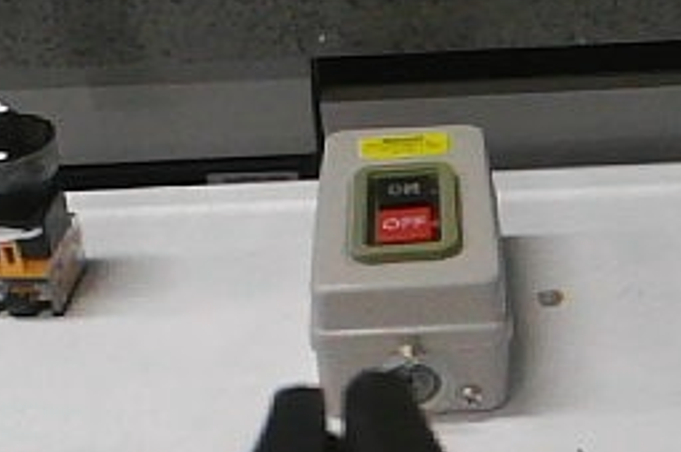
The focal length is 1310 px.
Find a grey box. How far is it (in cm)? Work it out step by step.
Position in the image: (413, 269)
Edge pixels: (311, 272), (505, 268)
Size in pixels = sqrt((505 - 311)**2 + (272 - 268)**2) = 194 px
True size ~ 5.7 cm
Depth = focal length * true size / size in pixels = 1310 * 5.7 / 194 = 38.5 cm
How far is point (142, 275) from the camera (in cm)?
48.3
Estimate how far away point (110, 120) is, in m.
0.536
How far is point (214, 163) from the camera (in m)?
0.546
